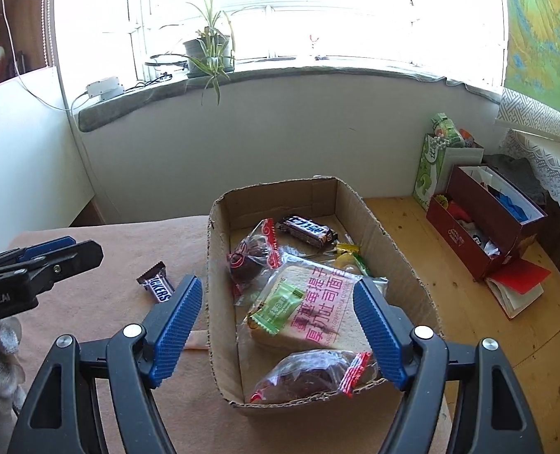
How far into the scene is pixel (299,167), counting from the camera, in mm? Roughly 761 mm
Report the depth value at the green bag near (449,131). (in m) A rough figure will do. Roughly 0.60 m
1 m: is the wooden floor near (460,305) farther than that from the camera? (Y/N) N
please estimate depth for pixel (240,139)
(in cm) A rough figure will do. Roughly 69 cm
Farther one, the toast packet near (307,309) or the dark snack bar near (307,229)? The dark snack bar
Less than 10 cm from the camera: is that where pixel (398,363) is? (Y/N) Y
